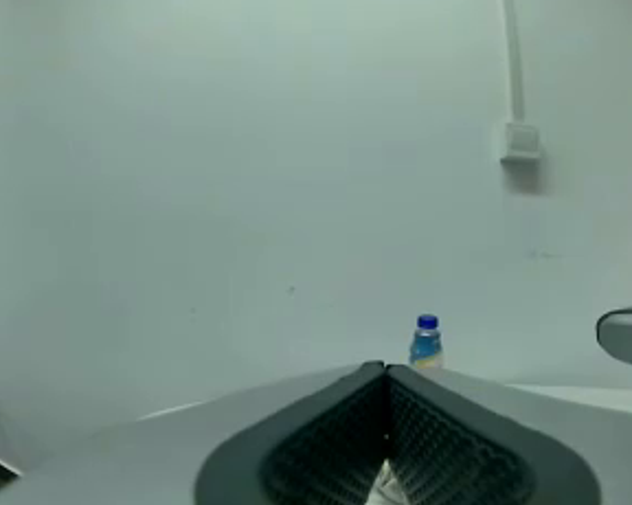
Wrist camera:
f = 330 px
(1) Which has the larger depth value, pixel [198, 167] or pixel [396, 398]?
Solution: Pixel [198, 167]
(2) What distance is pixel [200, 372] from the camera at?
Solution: 0.866m
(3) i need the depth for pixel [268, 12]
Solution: 0.775m
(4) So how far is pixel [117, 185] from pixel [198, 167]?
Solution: 0.260m
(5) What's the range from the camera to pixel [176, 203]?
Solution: 0.846m
